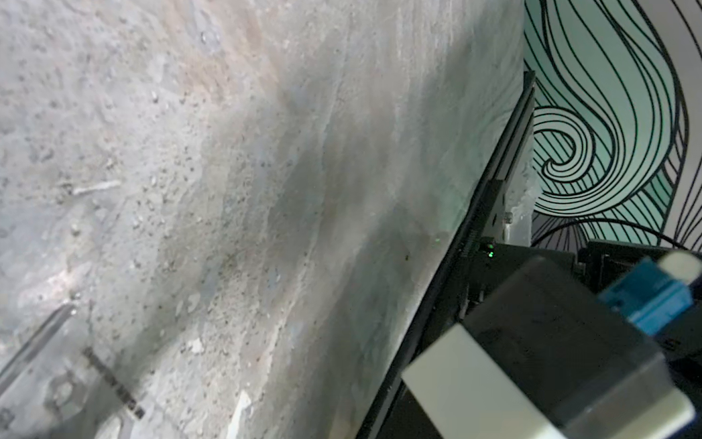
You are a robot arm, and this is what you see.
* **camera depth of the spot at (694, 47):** 55.5 centimetres.
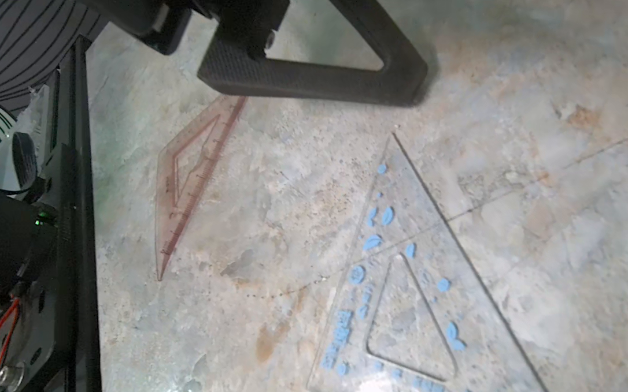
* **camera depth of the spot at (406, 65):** 13.8 centimetres.
